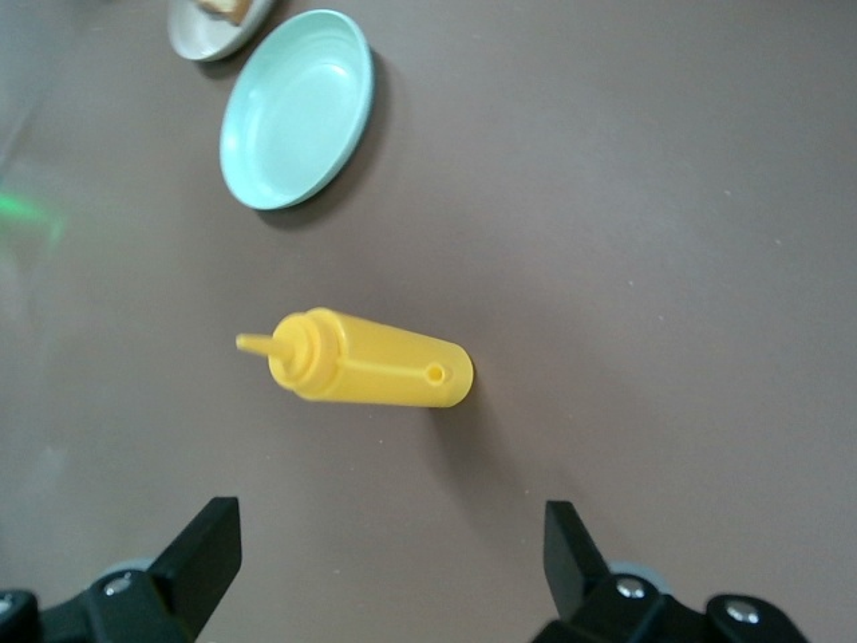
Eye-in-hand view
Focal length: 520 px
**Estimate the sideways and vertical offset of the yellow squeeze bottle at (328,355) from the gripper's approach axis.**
Left: 3.8 cm; up: 3.4 cm.

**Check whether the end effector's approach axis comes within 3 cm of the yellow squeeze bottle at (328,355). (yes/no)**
No.

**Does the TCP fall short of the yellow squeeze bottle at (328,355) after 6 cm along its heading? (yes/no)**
Yes.

